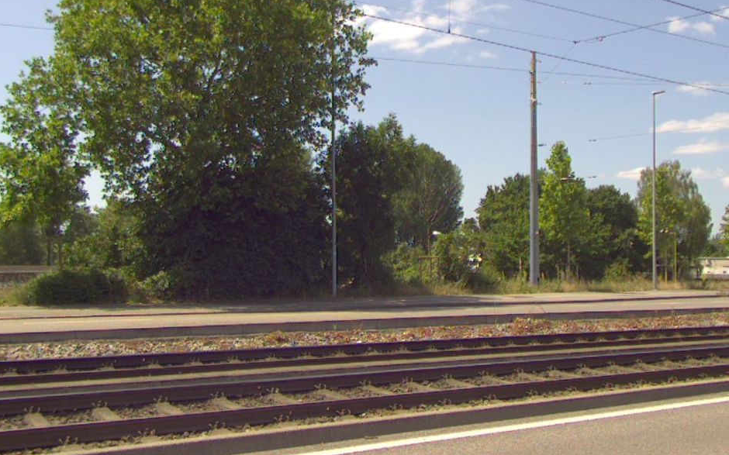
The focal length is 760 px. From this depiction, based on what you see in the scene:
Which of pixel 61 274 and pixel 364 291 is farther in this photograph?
pixel 364 291

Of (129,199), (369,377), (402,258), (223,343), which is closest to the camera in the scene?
(369,377)

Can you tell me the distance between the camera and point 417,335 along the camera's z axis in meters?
14.2

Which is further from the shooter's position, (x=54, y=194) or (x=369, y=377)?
(x=54, y=194)

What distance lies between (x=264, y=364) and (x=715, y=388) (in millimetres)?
5188

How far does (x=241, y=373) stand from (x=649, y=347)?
7.33 meters

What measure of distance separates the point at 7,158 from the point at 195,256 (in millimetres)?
7290

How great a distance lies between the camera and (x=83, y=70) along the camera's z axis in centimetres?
2506

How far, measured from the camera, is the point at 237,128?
27733 mm

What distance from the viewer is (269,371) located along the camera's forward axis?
31.6ft

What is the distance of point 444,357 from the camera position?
1134 centimetres

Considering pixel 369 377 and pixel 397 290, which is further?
pixel 397 290

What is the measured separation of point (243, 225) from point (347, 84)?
648 centimetres

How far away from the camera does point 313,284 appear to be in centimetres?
3092

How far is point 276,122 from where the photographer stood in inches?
1055

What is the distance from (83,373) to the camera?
8.97 m

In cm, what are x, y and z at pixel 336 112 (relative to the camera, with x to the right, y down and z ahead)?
(-112, -429, 2987)

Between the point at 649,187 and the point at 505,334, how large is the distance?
42.4 m

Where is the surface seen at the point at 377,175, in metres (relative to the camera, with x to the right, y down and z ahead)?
(0.50, -2.15, 33.07)

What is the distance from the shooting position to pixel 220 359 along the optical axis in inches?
400

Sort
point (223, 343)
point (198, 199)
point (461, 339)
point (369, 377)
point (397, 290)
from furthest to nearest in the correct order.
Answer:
point (397, 290) > point (198, 199) > point (461, 339) > point (223, 343) > point (369, 377)

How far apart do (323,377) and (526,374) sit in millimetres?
2435

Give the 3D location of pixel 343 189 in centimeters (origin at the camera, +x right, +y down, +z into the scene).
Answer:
(-98, -166, 3482)
